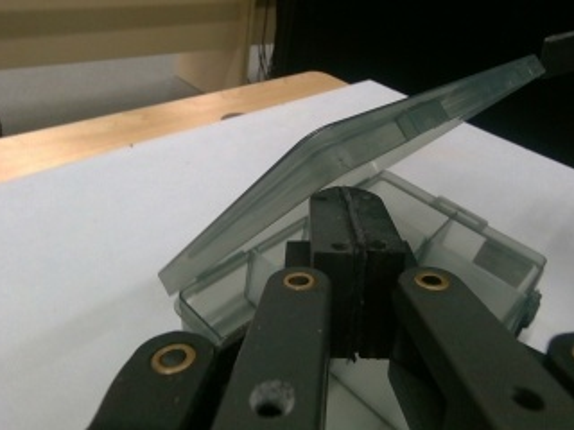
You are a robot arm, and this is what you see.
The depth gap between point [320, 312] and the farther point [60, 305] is 157 mm.
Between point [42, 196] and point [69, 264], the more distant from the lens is point [42, 196].
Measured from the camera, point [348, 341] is 80 mm away.
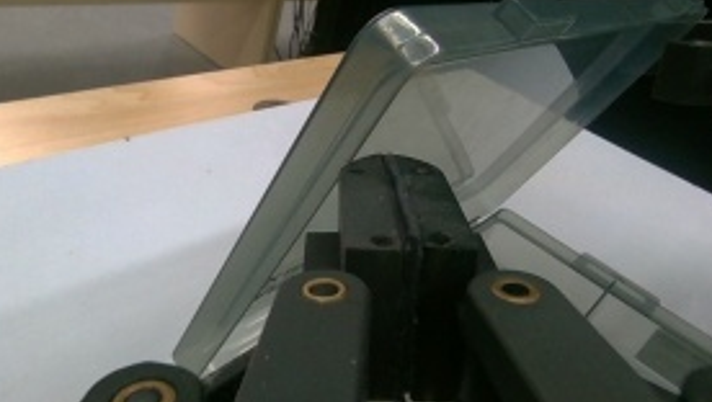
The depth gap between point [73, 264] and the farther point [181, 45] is 1912 mm.
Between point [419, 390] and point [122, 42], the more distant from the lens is point [122, 42].
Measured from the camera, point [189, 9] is 2138 mm away.
